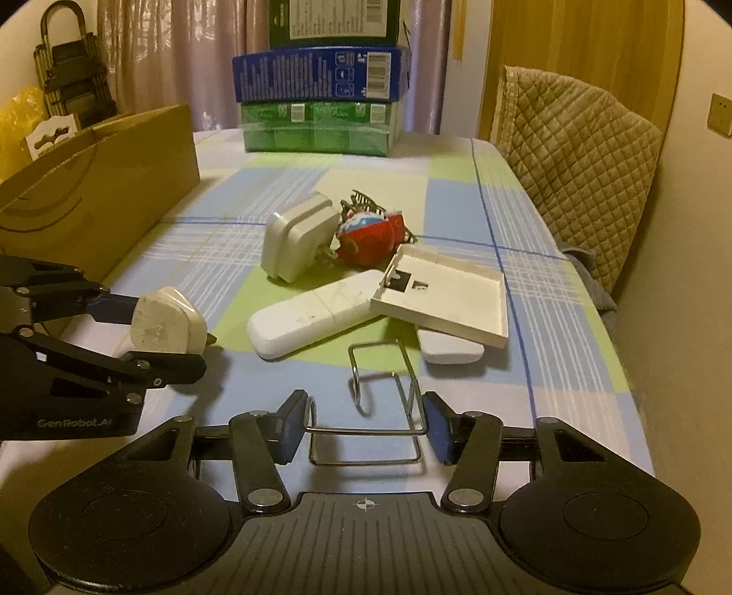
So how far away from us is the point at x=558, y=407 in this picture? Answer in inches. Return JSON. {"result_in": 8}
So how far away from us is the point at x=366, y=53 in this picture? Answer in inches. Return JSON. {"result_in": 16}
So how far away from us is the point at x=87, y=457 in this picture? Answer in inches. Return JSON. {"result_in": 6}
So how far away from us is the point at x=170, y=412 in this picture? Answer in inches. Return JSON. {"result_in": 7}
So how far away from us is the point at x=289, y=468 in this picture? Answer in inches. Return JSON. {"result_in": 6}
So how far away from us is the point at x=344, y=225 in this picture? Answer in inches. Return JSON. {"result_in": 11}
